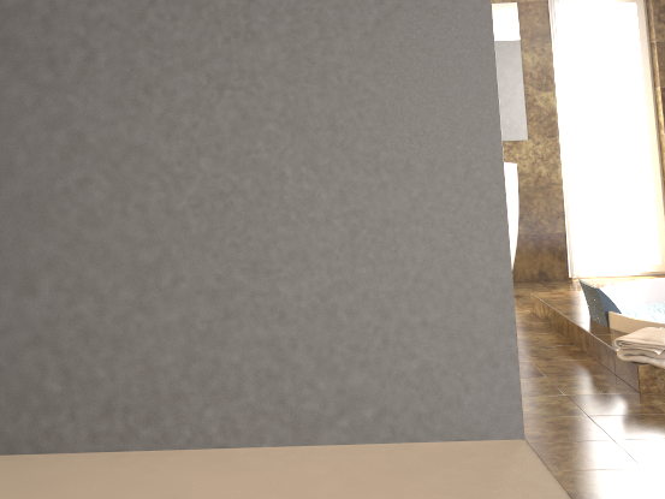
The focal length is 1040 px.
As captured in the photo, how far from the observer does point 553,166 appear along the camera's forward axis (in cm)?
834

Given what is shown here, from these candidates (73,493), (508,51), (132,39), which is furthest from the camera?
(508,51)

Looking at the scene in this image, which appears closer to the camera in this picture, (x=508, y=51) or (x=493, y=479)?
(x=493, y=479)

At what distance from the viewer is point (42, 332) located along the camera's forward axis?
4.44 m

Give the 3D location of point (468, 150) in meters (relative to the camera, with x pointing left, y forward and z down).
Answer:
(-0.57, 4.45, -0.41)

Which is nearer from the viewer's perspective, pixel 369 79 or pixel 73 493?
pixel 73 493

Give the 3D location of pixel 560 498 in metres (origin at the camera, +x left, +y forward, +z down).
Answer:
(-0.76, 3.95, 0.80)

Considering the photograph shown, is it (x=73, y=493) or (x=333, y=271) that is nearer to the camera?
(x=73, y=493)

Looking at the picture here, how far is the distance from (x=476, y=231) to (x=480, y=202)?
0.12 m

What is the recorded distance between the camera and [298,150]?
4.41 meters

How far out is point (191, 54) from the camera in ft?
14.2

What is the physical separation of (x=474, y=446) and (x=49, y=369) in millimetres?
1731

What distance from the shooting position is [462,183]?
4463mm

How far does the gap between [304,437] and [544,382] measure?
1452 millimetres

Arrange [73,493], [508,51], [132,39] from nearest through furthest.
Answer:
[73,493]
[132,39]
[508,51]

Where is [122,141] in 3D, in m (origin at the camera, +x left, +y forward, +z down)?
(0.88, 4.37, -0.44)

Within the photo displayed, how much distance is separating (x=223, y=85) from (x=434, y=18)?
0.94m

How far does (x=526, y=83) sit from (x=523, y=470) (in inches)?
181

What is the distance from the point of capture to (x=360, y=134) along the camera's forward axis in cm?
442

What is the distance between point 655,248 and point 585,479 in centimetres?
657

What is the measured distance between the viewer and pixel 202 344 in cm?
448

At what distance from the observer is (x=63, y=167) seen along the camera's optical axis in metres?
4.36

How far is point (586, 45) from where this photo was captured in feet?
27.0
